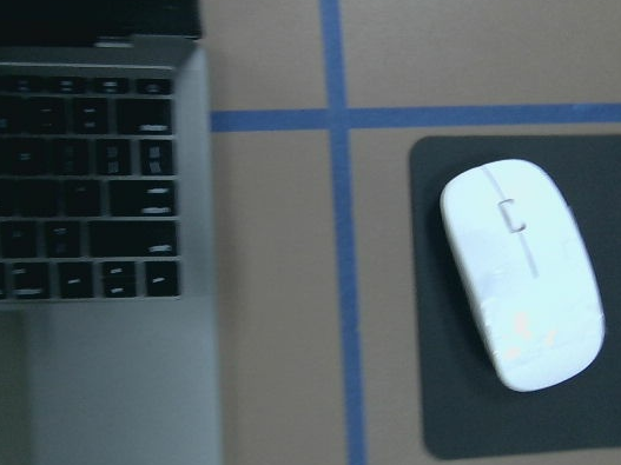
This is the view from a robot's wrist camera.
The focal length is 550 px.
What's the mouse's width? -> Around 0.063 m.
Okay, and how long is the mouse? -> Around 0.112 m.
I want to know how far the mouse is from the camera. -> Around 0.259 m.
